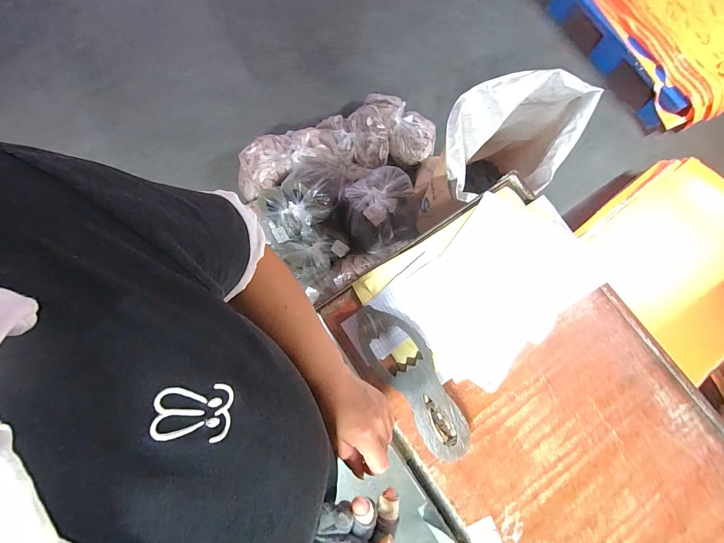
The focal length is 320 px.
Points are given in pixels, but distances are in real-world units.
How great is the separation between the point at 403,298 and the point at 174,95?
68.12 inches

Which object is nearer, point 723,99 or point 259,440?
point 259,440

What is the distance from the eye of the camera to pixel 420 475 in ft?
1.826

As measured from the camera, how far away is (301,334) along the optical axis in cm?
35.3

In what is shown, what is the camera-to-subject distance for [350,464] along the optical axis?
0.338 metres

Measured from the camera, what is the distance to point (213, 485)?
16.9cm

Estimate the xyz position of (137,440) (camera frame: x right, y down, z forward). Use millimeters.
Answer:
(-103, 78, 148)

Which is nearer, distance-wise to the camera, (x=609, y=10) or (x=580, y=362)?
(x=580, y=362)

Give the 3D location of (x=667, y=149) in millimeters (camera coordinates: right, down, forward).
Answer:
(1350, -540, 1423)

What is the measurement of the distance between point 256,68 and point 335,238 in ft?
3.528

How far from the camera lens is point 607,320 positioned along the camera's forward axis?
60.6cm

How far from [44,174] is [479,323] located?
0.597 meters

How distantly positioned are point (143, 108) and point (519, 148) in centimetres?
176.7

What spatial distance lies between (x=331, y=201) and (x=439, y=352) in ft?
2.329

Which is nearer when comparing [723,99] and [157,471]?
[157,471]

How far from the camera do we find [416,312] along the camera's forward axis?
1.948ft

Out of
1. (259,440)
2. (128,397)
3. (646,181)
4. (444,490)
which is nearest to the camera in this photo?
(128,397)

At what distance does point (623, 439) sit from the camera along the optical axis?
22.27 inches

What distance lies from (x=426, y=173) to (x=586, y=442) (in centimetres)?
98.0

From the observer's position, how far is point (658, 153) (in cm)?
142.7

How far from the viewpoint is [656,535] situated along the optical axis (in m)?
0.541

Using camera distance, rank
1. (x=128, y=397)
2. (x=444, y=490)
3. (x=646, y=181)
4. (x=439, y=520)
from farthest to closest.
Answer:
(x=646, y=181) → (x=439, y=520) → (x=444, y=490) → (x=128, y=397)

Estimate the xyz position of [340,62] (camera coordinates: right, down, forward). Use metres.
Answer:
(-0.102, -1.013, 1.558)
